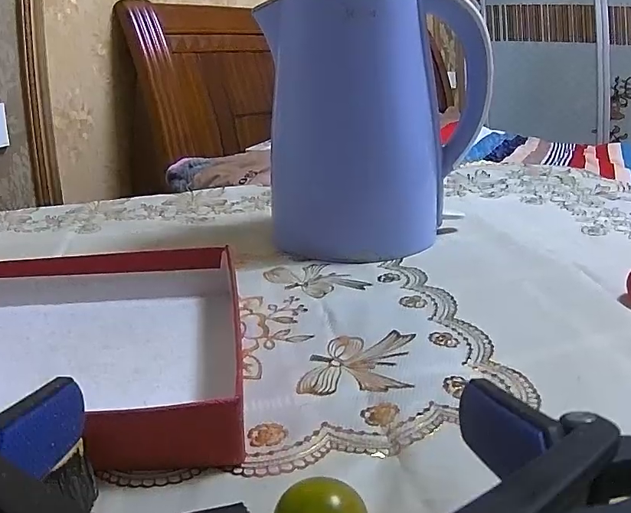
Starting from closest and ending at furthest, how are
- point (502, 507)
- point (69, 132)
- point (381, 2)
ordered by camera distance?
point (502, 507) → point (381, 2) → point (69, 132)

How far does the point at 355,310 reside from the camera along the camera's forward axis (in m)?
0.363

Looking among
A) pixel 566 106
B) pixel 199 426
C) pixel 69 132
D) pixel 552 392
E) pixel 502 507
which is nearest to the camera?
pixel 502 507

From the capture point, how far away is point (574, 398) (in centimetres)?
25.7

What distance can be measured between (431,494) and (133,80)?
1.312 metres

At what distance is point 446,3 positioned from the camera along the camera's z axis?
1.477 feet

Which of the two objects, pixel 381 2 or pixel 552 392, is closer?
pixel 552 392

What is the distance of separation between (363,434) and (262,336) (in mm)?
113

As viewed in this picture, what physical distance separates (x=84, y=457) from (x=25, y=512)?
0.146m

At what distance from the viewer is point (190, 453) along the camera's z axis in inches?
8.56

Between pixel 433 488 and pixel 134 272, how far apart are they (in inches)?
10.05

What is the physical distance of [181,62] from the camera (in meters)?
1.299

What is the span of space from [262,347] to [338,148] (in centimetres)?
18.7

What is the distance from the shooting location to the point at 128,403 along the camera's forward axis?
26.4 centimetres

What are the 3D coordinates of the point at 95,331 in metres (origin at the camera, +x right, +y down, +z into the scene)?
(-0.137, 0.047, 0.338)

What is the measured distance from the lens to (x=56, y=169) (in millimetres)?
1112

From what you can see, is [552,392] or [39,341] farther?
[39,341]

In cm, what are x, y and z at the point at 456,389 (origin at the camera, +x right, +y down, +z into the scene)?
(7.1, 6.6, 27.3)

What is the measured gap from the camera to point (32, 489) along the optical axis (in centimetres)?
6.4

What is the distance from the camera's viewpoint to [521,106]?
3446 millimetres

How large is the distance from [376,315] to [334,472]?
0.481 feet

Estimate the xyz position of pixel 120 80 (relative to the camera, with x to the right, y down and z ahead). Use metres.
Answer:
(-0.462, -0.421, 1.266)

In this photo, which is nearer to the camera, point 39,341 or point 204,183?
point 39,341
